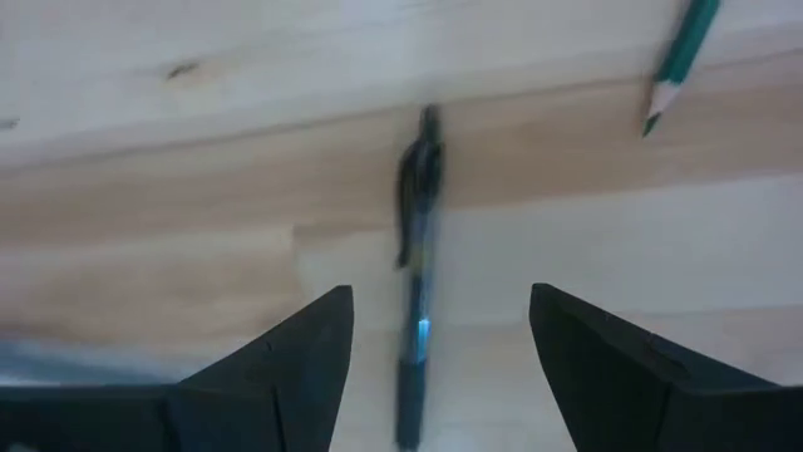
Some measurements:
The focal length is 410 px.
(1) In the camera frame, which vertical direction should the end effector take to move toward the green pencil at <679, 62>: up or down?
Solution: up
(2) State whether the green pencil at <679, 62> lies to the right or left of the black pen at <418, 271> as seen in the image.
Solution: right
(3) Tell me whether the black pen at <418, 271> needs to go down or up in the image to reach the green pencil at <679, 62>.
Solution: up
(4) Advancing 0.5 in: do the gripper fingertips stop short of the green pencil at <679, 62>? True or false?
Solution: true
